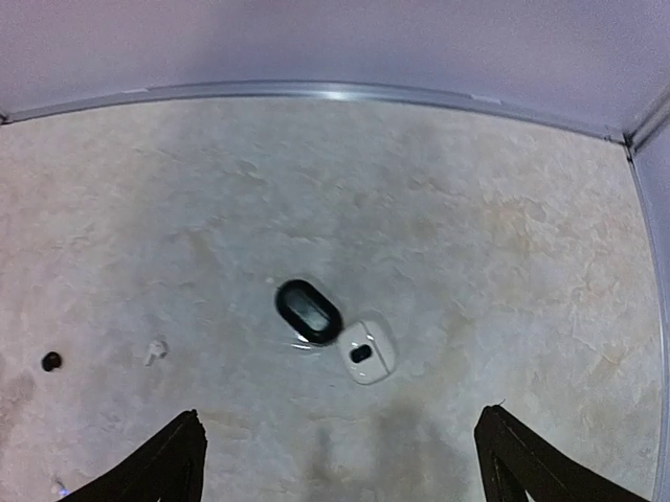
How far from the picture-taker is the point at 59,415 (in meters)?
0.288

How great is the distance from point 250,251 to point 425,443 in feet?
0.819

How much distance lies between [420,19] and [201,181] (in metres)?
0.309

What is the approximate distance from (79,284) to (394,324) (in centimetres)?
35.6

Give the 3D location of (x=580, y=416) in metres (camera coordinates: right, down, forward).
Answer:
(0.251, 0.172, 0.280)

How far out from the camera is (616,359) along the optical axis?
0.298 metres

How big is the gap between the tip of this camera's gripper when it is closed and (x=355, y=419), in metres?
0.224

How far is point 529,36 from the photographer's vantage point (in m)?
0.321

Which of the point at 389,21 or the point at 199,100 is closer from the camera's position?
the point at 389,21

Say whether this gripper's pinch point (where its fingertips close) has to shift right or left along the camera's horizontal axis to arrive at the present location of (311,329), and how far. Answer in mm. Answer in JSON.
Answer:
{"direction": "left", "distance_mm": 23}

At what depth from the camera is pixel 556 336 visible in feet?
1.023

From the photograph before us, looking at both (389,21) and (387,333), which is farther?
(389,21)

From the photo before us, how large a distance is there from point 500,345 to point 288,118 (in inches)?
13.61

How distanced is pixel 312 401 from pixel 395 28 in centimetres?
40.1

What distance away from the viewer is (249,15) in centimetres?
34.4

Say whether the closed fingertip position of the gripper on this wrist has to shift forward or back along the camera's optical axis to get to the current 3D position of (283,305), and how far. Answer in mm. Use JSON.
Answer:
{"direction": "forward", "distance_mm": 219}

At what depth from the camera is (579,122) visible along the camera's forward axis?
16.38 inches

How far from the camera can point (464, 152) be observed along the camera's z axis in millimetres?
388

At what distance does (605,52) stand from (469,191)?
0.877ft

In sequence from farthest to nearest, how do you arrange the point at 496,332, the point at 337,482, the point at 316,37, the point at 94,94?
the point at 94,94 > the point at 316,37 > the point at 496,332 > the point at 337,482

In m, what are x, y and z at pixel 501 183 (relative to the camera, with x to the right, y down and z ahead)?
(0.188, -0.075, 0.373)

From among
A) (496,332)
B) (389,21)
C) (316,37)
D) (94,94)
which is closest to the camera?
(496,332)

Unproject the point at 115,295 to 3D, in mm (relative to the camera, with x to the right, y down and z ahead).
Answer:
(-242, 50, 338)

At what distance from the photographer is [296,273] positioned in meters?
0.342

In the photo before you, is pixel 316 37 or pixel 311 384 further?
pixel 316 37

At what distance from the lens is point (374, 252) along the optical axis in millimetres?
348

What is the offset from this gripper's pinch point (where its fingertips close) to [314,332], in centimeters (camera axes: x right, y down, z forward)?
(-2.0, 1.8, 20.9)
